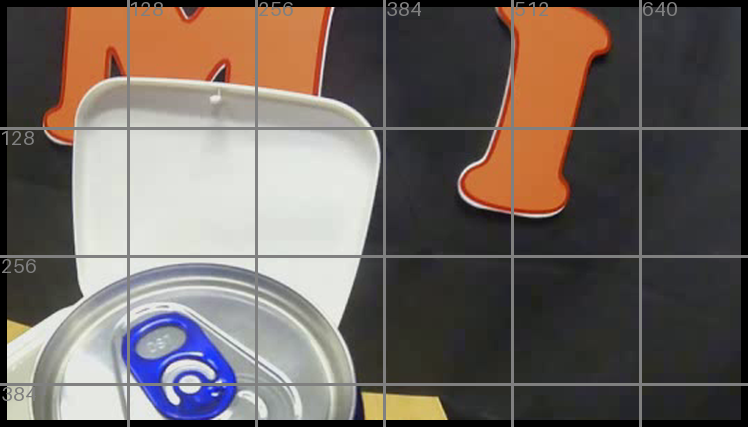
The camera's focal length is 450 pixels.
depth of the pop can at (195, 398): 7.5 centimetres.
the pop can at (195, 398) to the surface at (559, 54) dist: 51.6 centimetres.
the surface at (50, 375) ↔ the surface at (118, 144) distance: 20.5 centimetres.
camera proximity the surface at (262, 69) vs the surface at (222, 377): The surface at (222, 377).
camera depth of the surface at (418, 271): 56.0 centimetres.
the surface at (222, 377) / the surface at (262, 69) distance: 40.1 centimetres.
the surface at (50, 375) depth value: 6.8 centimetres.
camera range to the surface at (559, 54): 44.9 centimetres.
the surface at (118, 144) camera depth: 23.1 centimetres.
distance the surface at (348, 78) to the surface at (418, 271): 27.7 centimetres.
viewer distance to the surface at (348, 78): 44.1 centimetres.
